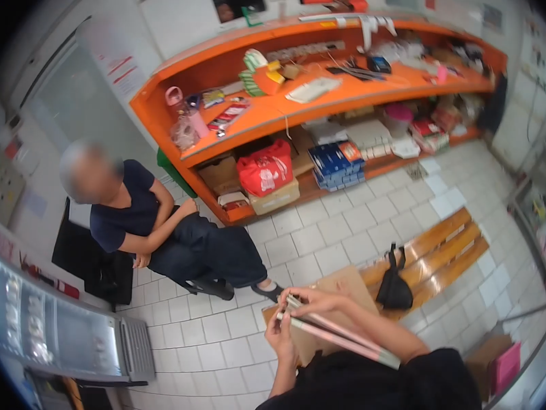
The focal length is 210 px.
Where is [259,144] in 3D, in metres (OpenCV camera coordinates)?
(-0.086, -0.385, 1.305)

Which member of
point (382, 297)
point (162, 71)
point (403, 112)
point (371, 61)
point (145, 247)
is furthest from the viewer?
point (403, 112)

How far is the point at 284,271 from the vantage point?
1.255 metres

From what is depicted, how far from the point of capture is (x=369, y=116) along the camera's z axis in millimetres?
1394

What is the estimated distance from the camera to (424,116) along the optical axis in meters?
1.240

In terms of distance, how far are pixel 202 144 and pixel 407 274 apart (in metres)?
1.080

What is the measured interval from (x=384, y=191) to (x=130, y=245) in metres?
1.533

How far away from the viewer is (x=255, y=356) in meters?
0.976

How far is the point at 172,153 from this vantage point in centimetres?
91.7

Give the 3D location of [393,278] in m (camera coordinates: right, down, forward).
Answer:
(0.446, 0.272, 0.652)

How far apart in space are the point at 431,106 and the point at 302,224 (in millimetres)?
1440

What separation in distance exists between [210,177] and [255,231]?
19.18 inches

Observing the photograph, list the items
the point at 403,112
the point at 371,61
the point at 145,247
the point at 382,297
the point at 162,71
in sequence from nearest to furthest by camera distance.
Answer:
the point at 382,297 < the point at 145,247 < the point at 162,71 < the point at 371,61 < the point at 403,112

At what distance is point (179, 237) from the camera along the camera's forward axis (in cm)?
81.4

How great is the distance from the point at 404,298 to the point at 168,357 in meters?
1.455

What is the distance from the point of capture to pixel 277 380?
1.036 ft

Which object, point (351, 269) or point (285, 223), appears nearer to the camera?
point (351, 269)

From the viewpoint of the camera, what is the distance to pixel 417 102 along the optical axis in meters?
1.229

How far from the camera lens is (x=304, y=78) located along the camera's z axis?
42.17 inches

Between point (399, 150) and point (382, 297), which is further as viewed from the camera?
point (399, 150)

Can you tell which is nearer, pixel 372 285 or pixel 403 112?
pixel 372 285

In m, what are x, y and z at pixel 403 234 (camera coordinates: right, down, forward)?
(0.837, 0.188, 1.157)

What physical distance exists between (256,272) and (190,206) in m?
0.416
